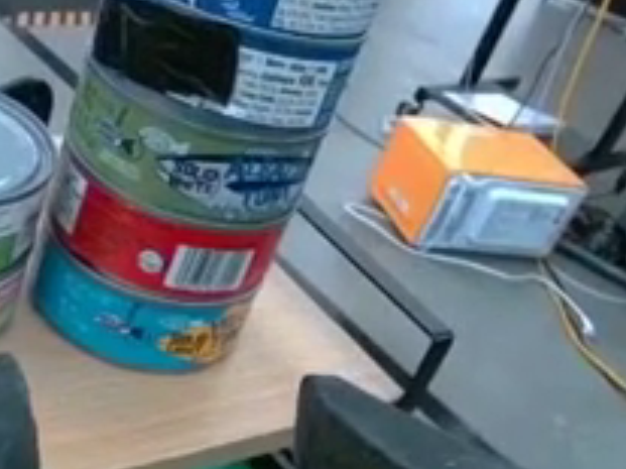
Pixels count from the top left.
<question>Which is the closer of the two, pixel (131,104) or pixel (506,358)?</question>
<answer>Of pixel (131,104) and pixel (506,358), the one in front from the camera's view is pixel (131,104).</answer>
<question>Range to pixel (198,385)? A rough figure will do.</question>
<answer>Pixel (198,385) sits 0.3 m from the camera.</answer>
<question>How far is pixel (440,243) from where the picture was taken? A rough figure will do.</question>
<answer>From the lens, pixel (440,243) is about 2.8 m away.</answer>
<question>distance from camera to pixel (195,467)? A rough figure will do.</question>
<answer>From the viewpoint of this photo, pixel (195,467) is 0.3 m away.</answer>
